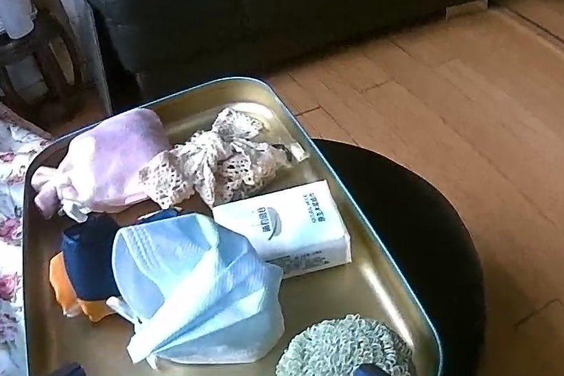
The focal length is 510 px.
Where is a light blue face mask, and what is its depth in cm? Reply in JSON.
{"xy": [200, 297], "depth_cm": 23.2}
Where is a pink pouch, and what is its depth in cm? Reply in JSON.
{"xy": [97, 173], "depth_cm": 32.6}
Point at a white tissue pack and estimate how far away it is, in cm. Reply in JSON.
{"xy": [295, 229], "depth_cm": 27.9}
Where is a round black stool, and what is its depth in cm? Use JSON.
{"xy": [409, 213], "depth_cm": 39.8}
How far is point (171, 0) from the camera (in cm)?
83.5
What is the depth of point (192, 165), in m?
0.321
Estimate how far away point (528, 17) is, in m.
1.032
